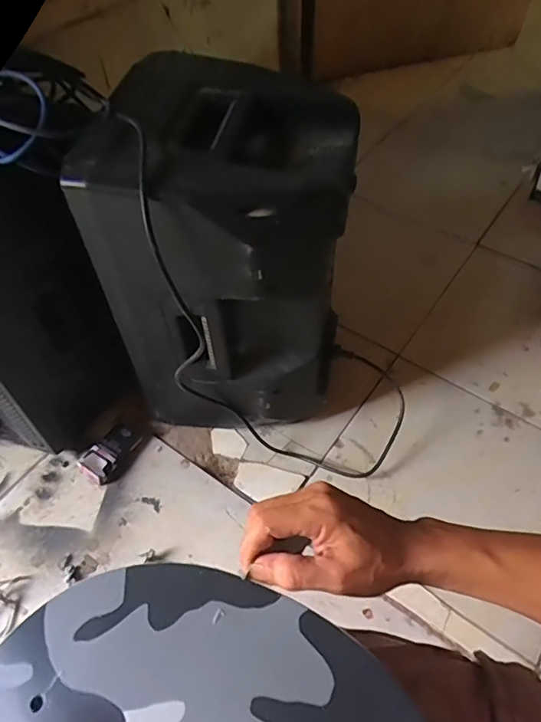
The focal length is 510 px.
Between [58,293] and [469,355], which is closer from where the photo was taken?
[58,293]

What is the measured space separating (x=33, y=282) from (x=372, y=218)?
0.760 metres

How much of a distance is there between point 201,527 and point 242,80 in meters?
0.644

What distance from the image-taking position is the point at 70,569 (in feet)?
2.533

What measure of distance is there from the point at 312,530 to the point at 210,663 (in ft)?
0.346

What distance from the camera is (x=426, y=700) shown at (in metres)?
0.362

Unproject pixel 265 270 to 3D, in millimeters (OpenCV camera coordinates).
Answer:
(-6, -103, 579)

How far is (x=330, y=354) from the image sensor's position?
0.884 m

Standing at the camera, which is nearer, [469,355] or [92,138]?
[92,138]

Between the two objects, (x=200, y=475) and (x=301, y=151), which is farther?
(x=200, y=475)

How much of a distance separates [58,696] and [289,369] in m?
0.508

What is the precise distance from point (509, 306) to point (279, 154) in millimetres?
655

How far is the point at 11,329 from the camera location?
0.680m

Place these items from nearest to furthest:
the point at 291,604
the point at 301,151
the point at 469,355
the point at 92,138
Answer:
the point at 291,604 → the point at 92,138 → the point at 301,151 → the point at 469,355

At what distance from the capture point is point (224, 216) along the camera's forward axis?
0.525m

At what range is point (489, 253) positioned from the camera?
1.161m

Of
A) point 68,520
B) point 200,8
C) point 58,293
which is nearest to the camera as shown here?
point 58,293

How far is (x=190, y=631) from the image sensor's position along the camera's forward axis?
0.343 m

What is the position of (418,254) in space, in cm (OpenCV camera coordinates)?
(32.7, -23.6, 113.0)

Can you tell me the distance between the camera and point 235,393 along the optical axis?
793mm

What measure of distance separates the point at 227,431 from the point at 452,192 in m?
0.858

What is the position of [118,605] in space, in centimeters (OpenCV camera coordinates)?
(-10.8, 17.3, 36.2)

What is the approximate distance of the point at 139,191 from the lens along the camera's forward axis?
0.511 m
